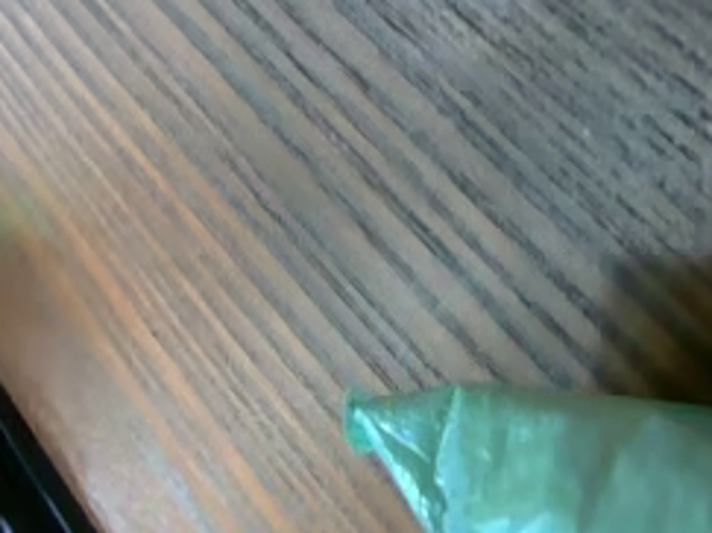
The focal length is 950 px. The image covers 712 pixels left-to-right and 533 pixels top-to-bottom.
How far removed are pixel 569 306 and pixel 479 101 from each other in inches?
0.77

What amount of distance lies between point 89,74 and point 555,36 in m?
0.099

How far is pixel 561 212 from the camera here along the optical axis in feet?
0.257

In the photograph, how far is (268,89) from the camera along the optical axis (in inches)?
4.32

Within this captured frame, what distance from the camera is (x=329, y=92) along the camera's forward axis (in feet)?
0.327

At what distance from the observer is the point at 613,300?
0.077 metres

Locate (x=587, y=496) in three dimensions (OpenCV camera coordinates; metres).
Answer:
(0.017, 0.016, 0.067)

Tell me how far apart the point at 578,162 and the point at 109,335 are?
5.69 inches

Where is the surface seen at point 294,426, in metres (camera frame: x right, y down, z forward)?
(-0.008, 0.023, 0.144)

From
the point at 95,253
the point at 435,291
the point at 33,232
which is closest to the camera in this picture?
the point at 435,291

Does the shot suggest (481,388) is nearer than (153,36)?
Yes

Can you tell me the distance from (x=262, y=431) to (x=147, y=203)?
0.040 meters

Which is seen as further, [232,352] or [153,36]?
[232,352]

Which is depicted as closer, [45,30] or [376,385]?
[376,385]

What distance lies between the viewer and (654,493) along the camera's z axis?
63 millimetres

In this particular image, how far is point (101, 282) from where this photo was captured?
191 mm

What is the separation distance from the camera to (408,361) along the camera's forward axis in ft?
0.359

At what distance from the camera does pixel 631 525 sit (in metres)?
0.064

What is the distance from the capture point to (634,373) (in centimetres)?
7.9

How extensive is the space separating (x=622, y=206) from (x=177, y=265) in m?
0.096

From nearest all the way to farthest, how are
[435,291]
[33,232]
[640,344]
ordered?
[640,344], [435,291], [33,232]

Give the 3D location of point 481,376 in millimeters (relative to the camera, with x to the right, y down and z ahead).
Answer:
(13, 11, 98)

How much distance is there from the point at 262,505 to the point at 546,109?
0.371ft
